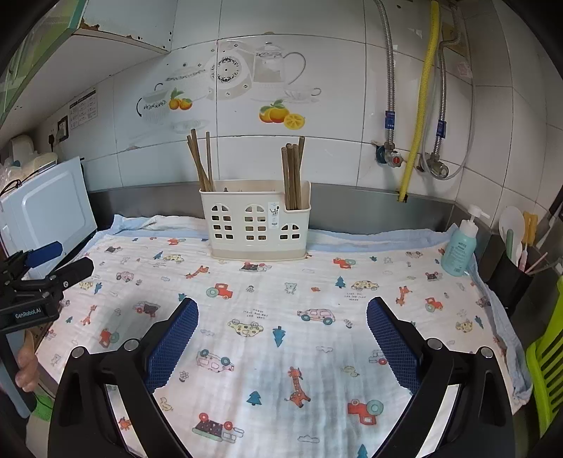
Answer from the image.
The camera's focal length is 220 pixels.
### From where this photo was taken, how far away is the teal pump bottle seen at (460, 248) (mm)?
348 millimetres

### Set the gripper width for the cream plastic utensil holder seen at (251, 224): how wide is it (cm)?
18.7 centimetres

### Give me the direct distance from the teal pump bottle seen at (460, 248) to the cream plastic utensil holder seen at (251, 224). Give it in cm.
44.3 centimetres

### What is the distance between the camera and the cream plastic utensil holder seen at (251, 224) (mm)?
379 millimetres

